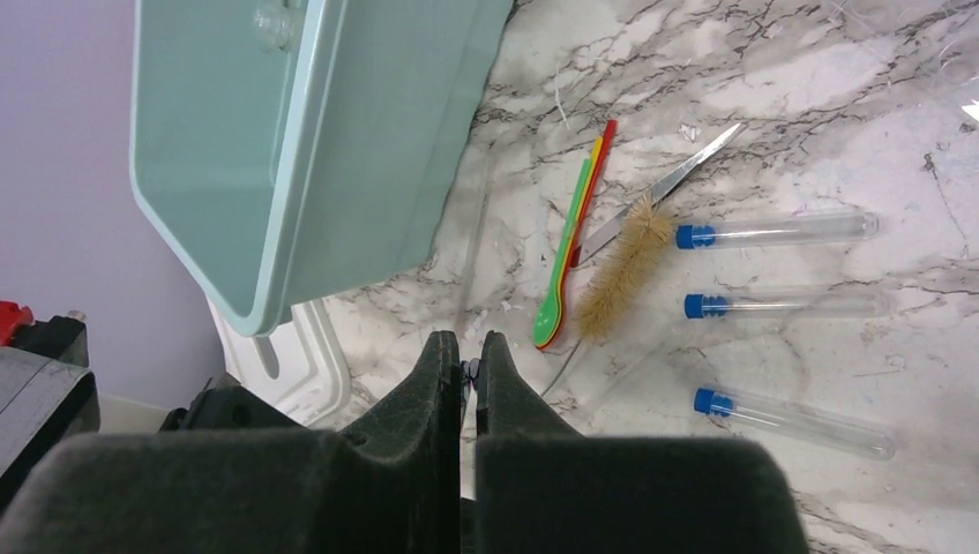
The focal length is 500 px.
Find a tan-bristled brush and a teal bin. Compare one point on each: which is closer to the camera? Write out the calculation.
Tan-bristled brush: pixel (627, 268), depth ≈ 26.6 cm
Teal bin: pixel (304, 100), depth ≈ 21.9 cm
Depths: 21.9 < 26.6
Closer: teal bin
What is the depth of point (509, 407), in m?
0.088
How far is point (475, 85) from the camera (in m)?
0.321
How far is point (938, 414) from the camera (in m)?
0.210
